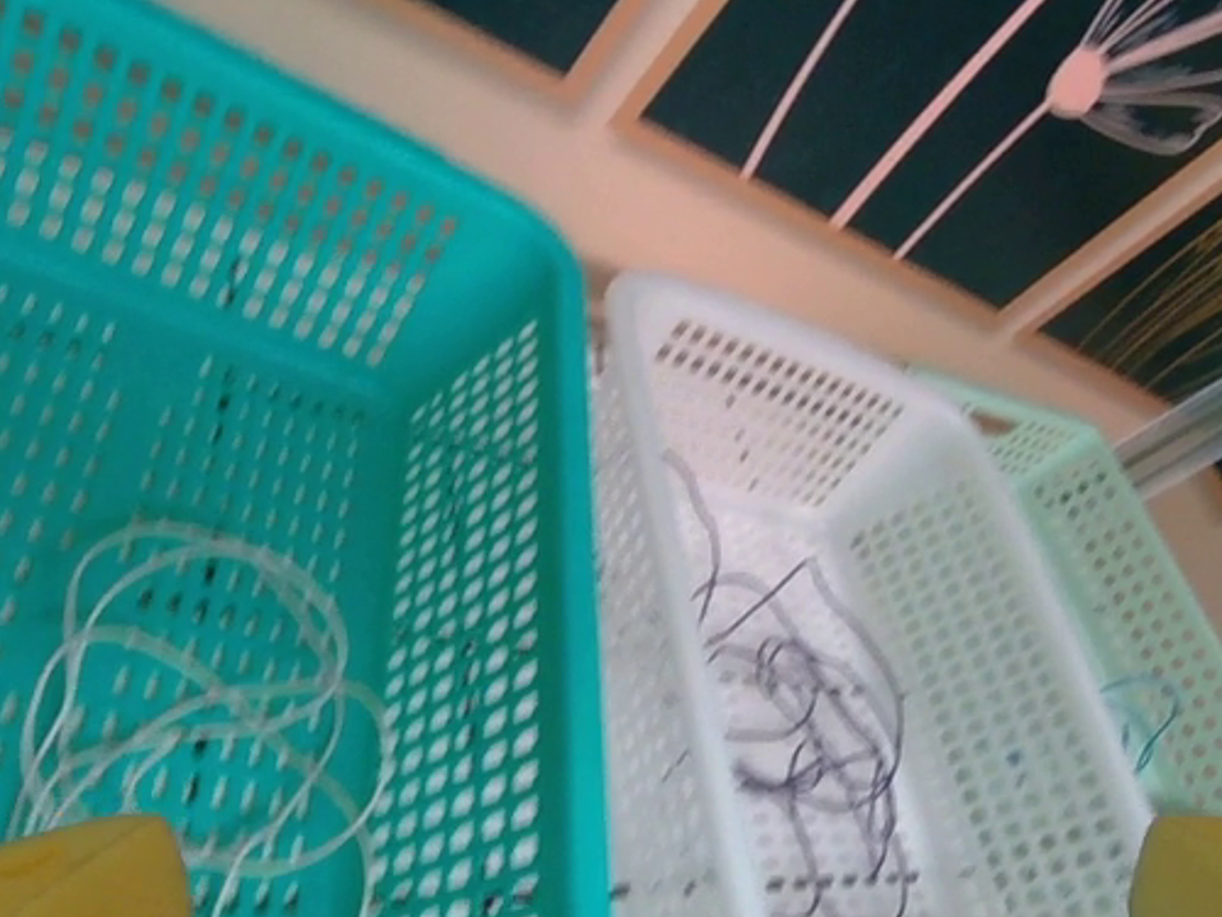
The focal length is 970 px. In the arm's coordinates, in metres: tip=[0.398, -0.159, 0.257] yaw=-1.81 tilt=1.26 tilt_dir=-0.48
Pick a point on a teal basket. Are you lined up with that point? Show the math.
Teal basket: at (174, 289)
Spot straight below the gripper: below the picture
Offset right in the picture: about -0.071 m
Offset up in the picture: about 0.278 m
Picture right, in the arm's axes = (cos(yaw), sin(yaw)) = (cos(-1.81), sin(-1.81)) = (-0.237, -0.972)
Picture up, in the arm's axes = (-sin(yaw), cos(yaw)) = (0.972, -0.237)
Move = offset right * picture right + offset up * picture up = -0.071 * (-0.237, -0.972) + 0.278 * (0.972, -0.237) = (0.287, 0.003) m
Goal = tip + move = (0.398, -0.159) + (0.287, 0.003) = (0.685, -0.156) m
Distance to move = sqrt(0.287^2 + 0.003^2) = 0.287 m
Lined up (within 0.02 m)? 0.287 >= 0.02, so no
